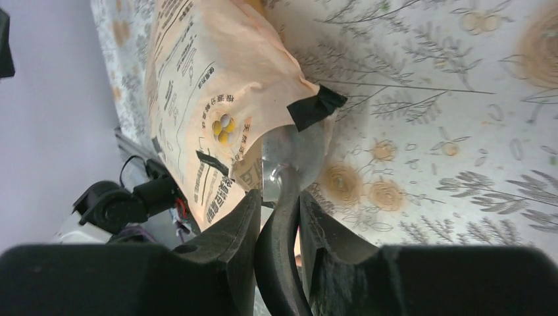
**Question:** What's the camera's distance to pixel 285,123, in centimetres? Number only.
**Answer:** 16.0

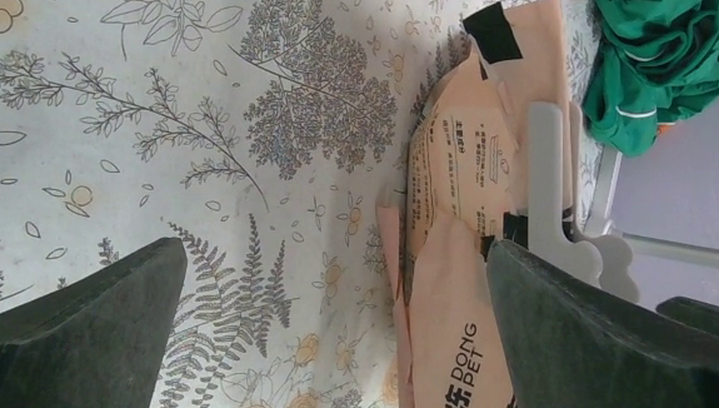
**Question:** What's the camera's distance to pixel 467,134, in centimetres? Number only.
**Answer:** 28.7

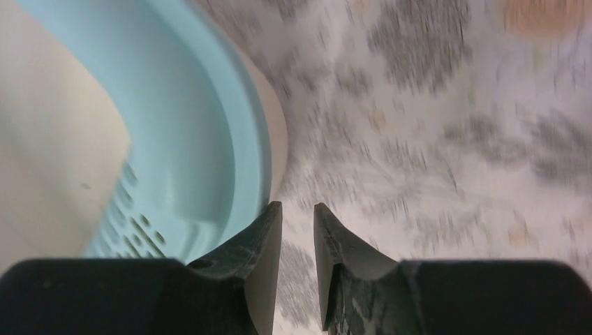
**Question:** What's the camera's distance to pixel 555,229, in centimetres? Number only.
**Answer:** 16.9

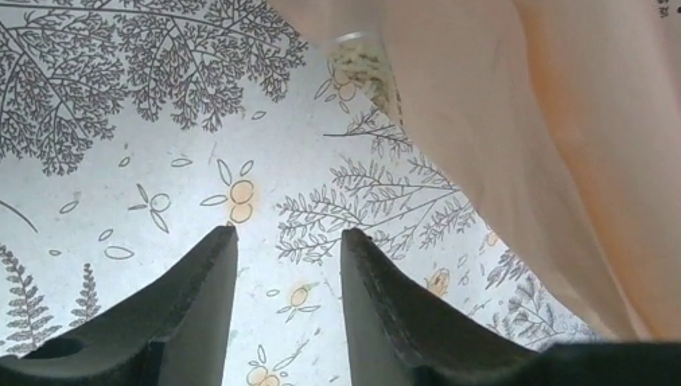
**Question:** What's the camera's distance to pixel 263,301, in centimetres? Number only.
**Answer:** 23.1

